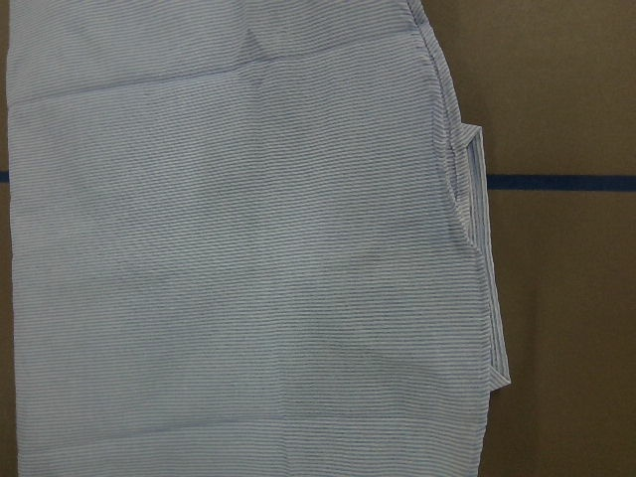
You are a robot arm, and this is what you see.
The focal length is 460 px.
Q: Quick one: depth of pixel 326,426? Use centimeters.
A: 29.3 centimeters
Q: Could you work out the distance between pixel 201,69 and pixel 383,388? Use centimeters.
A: 25.1 centimeters
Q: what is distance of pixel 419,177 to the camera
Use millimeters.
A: 286 millimeters
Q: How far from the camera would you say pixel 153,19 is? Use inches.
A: 13.3 inches
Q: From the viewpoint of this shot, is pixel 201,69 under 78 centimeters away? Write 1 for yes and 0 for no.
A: 1
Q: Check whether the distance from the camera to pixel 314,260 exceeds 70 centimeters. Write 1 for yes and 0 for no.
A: 0
